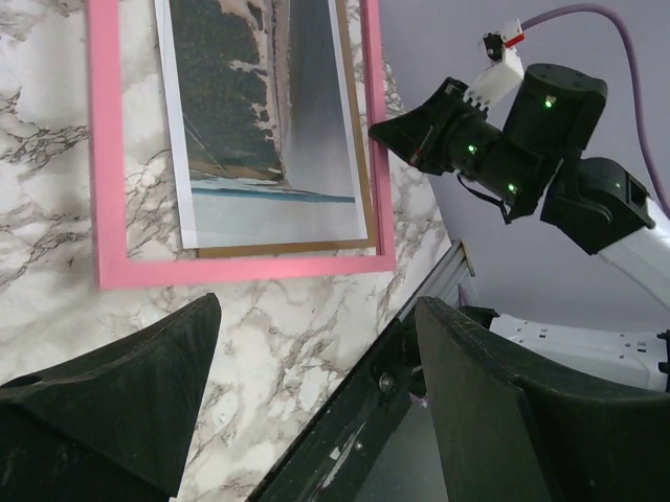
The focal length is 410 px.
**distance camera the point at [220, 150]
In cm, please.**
44.0

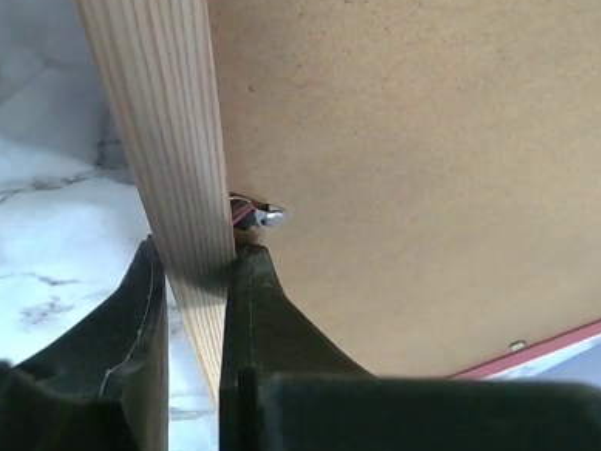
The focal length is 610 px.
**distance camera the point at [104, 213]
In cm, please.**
15.8

